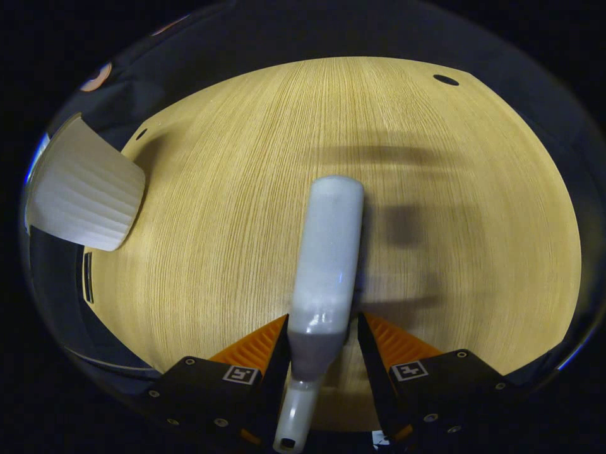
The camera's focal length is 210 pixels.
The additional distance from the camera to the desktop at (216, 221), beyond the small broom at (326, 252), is 83 millimetres.
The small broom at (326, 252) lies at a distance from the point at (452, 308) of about 125 millimetres.
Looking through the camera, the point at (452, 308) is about 122 millimetres away.
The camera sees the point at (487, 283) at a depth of 118 millimetres.
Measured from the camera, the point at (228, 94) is 320 millimetres away.
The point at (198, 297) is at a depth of 176 millimetres.
